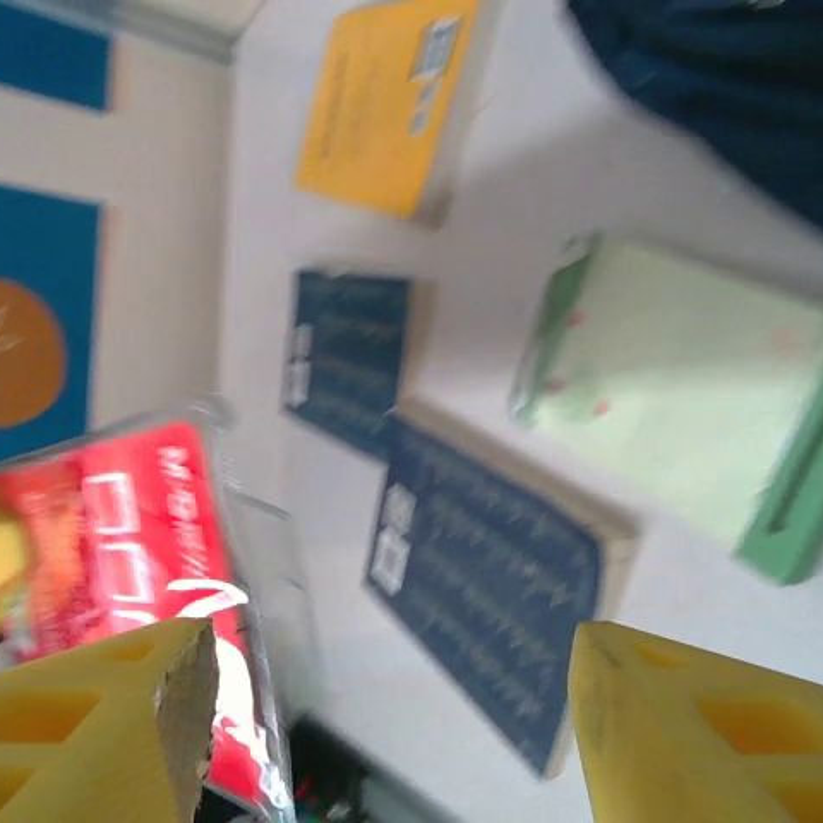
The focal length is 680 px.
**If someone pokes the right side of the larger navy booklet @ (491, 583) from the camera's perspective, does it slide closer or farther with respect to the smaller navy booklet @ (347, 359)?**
closer

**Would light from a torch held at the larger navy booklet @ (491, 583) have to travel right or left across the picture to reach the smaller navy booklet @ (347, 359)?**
left

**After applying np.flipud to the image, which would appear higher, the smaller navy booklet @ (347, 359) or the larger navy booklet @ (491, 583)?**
the larger navy booklet

